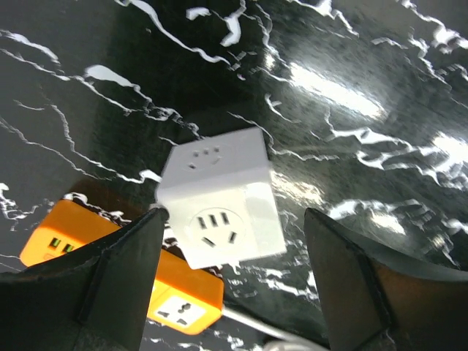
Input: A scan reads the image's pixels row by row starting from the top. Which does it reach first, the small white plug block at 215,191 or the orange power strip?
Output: the small white plug block
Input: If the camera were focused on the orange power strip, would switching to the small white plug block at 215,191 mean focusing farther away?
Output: no
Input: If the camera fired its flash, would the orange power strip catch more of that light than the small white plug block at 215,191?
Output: no
